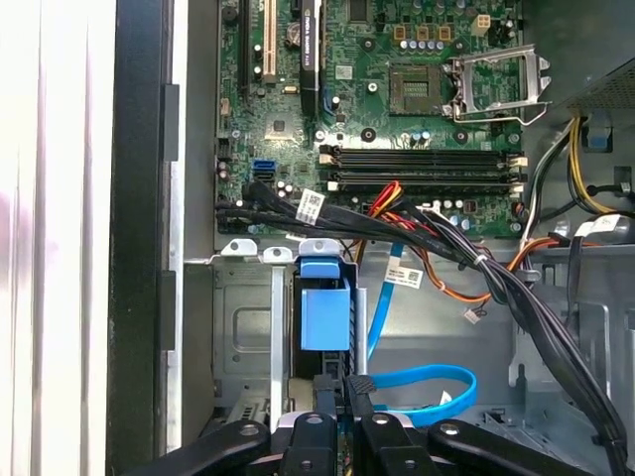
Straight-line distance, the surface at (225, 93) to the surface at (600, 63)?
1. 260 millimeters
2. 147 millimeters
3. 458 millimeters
1
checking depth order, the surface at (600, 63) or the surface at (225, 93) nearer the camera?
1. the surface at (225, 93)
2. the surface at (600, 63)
2
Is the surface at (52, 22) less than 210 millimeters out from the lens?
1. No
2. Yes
1
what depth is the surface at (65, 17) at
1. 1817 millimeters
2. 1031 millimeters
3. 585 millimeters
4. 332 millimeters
4
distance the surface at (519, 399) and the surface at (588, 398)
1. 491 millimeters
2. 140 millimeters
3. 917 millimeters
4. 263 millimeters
2
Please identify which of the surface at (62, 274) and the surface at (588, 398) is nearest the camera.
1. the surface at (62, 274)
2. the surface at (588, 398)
2
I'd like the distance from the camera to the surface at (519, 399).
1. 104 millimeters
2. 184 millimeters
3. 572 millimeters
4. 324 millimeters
4
